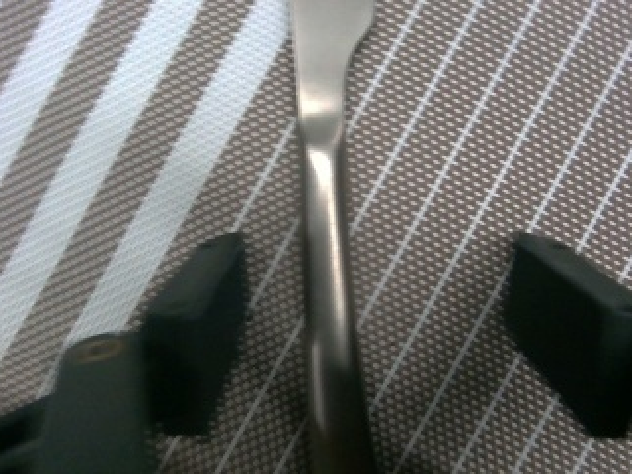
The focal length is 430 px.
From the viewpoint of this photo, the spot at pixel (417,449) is 10.4 cm away.
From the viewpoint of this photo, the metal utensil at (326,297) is 10.0 cm away.
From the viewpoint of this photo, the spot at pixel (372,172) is 10.5 cm away.
